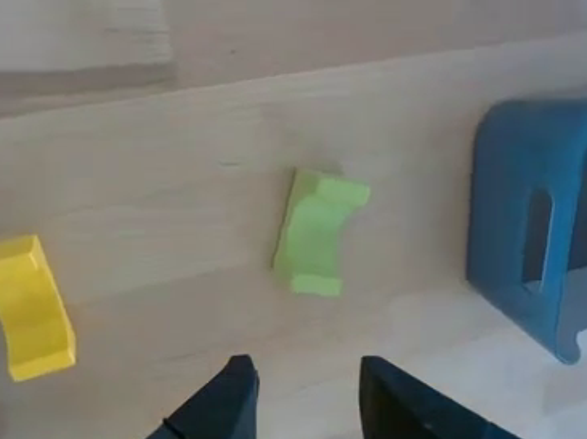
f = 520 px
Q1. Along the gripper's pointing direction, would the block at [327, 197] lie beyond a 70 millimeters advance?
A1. Yes.

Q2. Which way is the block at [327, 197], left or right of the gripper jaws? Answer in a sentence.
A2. Relative to the end effector, the block at [327, 197] falls on the right.

